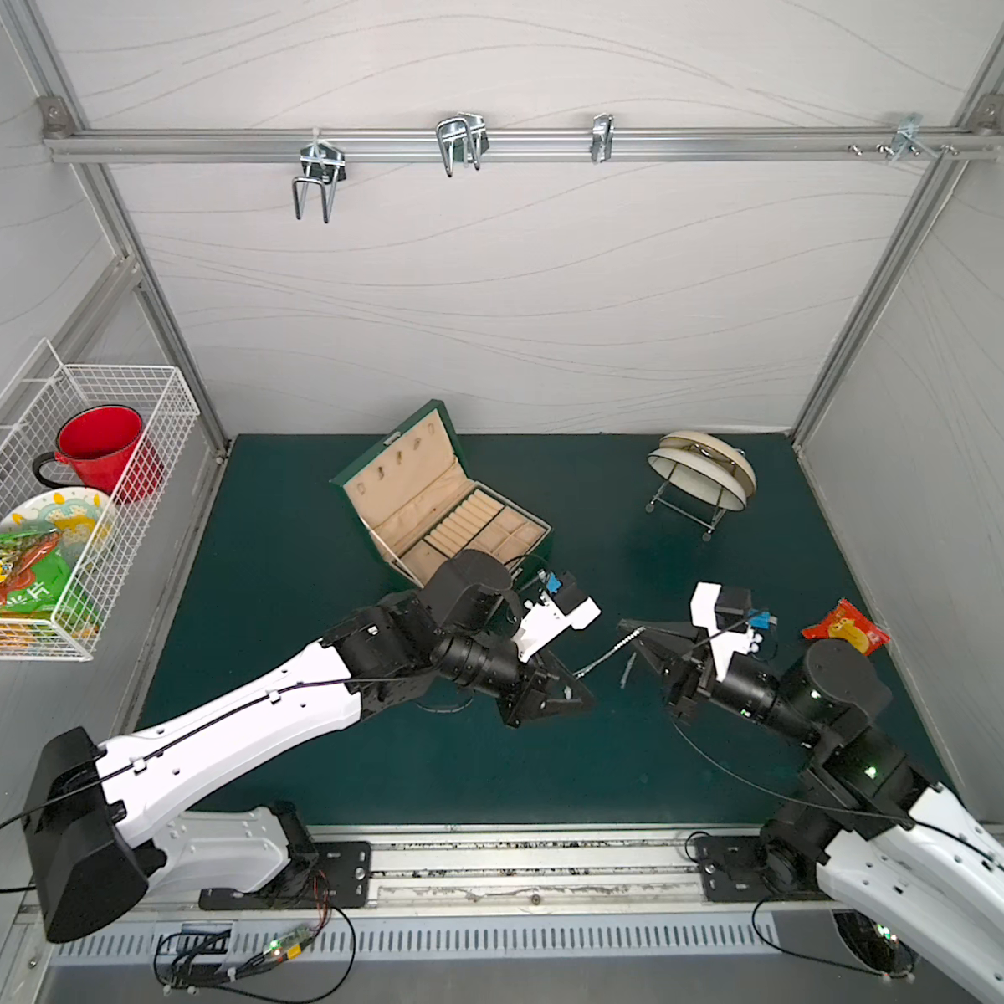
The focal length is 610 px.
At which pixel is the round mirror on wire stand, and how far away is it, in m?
(706, 478), 0.942 m
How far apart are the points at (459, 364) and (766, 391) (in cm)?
60.2
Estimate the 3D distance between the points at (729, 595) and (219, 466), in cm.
105.4
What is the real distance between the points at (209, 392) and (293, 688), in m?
0.854
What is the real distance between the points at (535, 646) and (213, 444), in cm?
91.9
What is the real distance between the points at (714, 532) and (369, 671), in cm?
75.4
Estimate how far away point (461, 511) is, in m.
1.058
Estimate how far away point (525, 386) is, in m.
1.185
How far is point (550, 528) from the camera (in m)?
1.019
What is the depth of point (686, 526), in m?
1.087
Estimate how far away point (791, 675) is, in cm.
54.7
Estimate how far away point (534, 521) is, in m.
1.035
